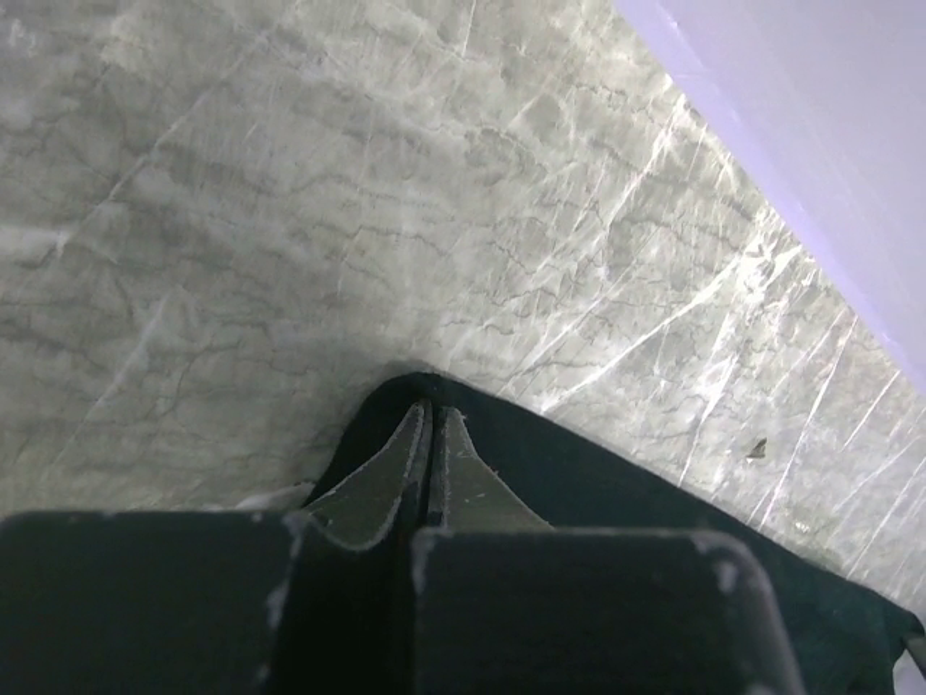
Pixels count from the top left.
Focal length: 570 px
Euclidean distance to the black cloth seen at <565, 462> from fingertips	81 millimetres
